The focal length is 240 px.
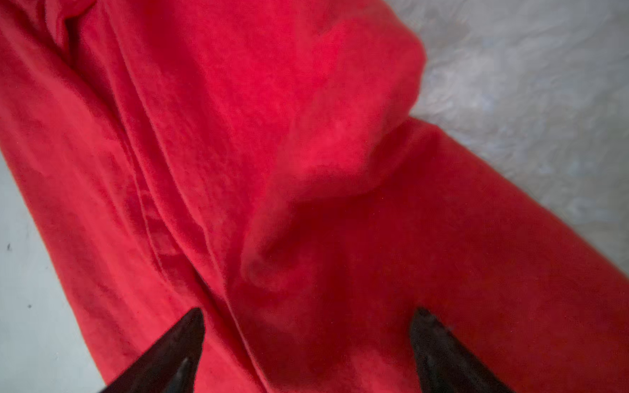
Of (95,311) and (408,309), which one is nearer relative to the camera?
(408,309)

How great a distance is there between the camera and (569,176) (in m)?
0.083

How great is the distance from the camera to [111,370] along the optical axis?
145 millimetres

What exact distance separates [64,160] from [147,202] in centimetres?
8.1

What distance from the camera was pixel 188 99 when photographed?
0.353 feet

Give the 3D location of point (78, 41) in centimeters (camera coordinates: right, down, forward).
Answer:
(-14.2, -8.7, 13.7)

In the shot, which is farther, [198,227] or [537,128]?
[198,227]

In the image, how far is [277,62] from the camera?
98mm

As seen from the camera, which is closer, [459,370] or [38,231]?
[459,370]

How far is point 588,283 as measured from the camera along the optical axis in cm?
8.2

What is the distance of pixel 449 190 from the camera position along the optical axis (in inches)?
3.64

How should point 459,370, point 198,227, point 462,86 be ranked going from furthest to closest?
point 198,227 > point 462,86 > point 459,370

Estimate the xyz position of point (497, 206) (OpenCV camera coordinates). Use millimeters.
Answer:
(66, 3, 89)

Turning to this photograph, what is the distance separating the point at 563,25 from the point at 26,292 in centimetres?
34.2

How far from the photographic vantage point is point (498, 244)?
8.8 cm

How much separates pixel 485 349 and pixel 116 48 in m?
0.212

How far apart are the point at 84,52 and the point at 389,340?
0.218 m

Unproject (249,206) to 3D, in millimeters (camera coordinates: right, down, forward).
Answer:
(-29, 4, 107)

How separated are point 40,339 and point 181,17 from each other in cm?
24.0

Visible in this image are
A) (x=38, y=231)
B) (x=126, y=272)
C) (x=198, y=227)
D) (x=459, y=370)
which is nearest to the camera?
(x=459, y=370)

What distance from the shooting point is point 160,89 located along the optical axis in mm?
108

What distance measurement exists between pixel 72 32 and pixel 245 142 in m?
0.139

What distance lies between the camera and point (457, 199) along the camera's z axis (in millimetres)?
92
